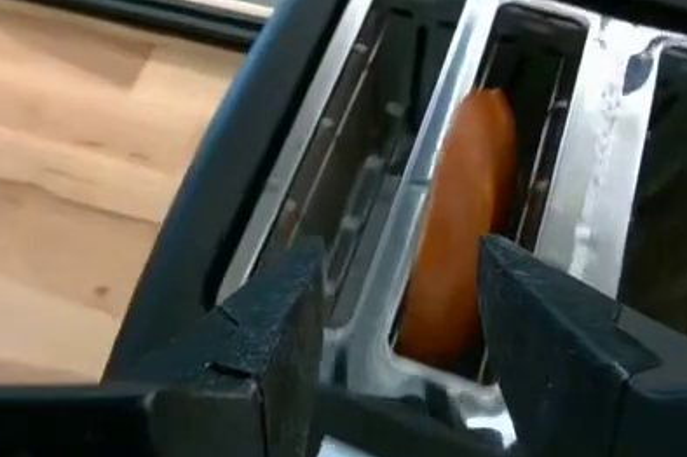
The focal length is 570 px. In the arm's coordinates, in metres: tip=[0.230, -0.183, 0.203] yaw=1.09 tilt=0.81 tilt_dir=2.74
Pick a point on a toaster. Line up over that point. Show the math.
Toaster: at (328, 68)
Where the gripper would land: (412, 323)
Offset right in the image ≈ -0.026 m
Offset up in the image ≈ 0.086 m
Image right, in the arm's axes = (cos(yaw), sin(yaw)) = (cos(1.09), sin(1.09)) = (0.462, 0.887)
Image up, in the arm's axes = (-sin(yaw), cos(yaw)) = (-0.887, 0.462)
Move = offset right × image right + offset up × image up = -0.026 × (0.462, 0.887) + 0.086 × (-0.887, 0.462) = (-0.088, 0.017) m
Target = tip + move = (0.230, -0.183) + (-0.088, 0.017) = (0.142, -0.166) m
Length of the move = √((-0.088)² + 0.017²) = 0.090 m
Lined up before moving (within 0.02 m)? 0.090 ≥ 0.02, so no
